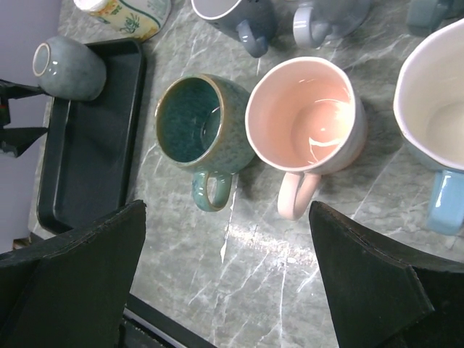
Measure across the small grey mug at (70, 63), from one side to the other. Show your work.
Actual size ≈ 9.6 cm
Edge pixels: (60, 97), (78, 42)
Size in pixels = √((78 − 60)² + (97 − 42)²) = 58 px
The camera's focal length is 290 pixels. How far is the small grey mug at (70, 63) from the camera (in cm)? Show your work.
Depth = focal length × actual size ÷ size in pixels = 290 × 9.6 ÷ 58 = 48.0 cm
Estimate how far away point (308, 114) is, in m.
0.296
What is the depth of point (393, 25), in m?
0.265
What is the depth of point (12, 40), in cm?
56.5
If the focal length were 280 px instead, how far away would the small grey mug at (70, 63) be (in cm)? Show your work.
Depth = focal length × actual size ÷ size in pixels = 280 × 9.6 ÷ 58 = 46.3 cm
